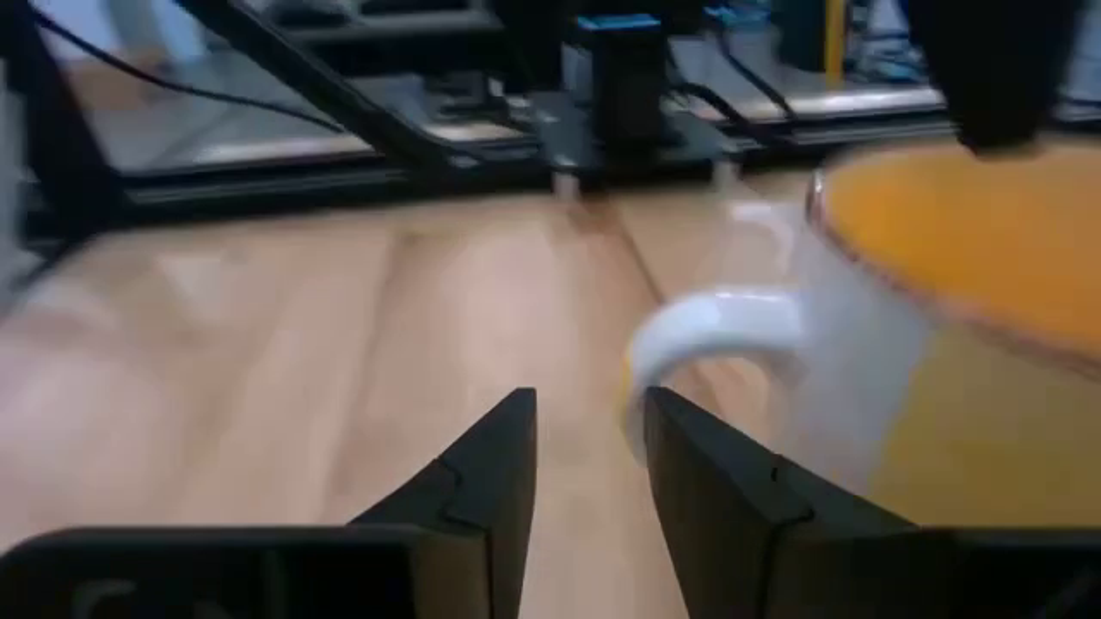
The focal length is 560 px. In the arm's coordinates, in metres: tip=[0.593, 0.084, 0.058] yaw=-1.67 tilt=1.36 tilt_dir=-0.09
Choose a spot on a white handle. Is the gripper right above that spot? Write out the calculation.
White handle: pixel (706, 344)
Going straight down, the gripper lands at: (600, 601)
Gap right in the image ≈ 0.021 m
Gap up in the image ≈ 0.004 m
Image right, in the arm's axes = (cos(yaw), sin(yaw)) = (cos(-1.67), sin(-1.67)) = (-0.099, -0.995)
Image up, in the arm's axes = (-sin(yaw), cos(yaw)) = (0.995, -0.099)
Move = gap right × image right + gap up × image up = 0.021 × (-0.099, -0.995) + 0.004 × (0.995, -0.099) = (0.002, -0.021) m
New position = tip + move = (0.593, 0.084) + (0.002, -0.021) = (0.595, 0.063) m
Length of the move = √(0.002² + (-0.021)²) = 0.021 m
Lined up (within 0.02 m)? 0.021 ≥ 0.02, so no
